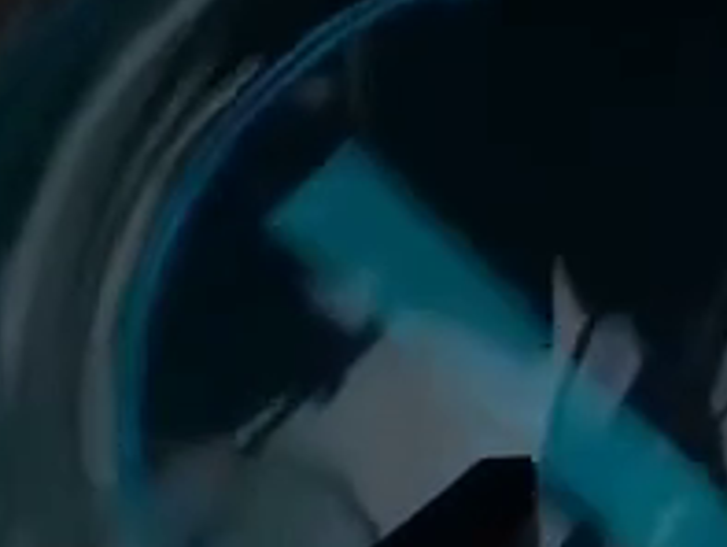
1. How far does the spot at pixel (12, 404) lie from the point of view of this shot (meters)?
Its depth is about 0.138m.
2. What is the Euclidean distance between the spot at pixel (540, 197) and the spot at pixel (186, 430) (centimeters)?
The distance is about 4.8cm.
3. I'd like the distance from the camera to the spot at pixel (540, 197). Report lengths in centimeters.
Its depth is about 11.8cm.
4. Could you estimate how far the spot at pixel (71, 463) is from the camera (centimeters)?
Roughly 14.0cm from the viewpoint.
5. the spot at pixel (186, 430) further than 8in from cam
No
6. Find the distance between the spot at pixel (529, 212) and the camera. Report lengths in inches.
It's roughly 4.7in from the lens.
